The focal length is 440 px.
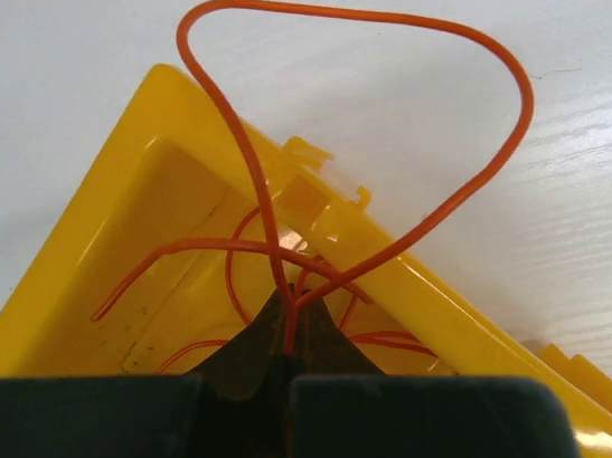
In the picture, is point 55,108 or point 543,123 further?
point 55,108

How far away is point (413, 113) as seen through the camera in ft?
0.47

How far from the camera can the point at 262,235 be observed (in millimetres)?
151

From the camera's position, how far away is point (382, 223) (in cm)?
14.7

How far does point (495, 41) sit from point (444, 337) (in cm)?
9.5

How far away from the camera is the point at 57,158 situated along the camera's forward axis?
0.17m

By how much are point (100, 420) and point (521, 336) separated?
5.55 inches

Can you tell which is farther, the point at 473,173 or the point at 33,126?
the point at 33,126

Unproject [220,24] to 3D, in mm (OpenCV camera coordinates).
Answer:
(-29, -69, 151)

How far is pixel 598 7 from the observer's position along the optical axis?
0.13 metres

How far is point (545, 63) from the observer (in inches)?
5.23

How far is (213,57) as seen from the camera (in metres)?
0.15

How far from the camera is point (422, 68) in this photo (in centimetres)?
14.0

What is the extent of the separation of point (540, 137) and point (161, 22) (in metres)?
0.13

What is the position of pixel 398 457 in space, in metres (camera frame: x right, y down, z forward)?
(0.007, 0.016, 0.030)

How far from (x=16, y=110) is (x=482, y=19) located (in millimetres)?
169
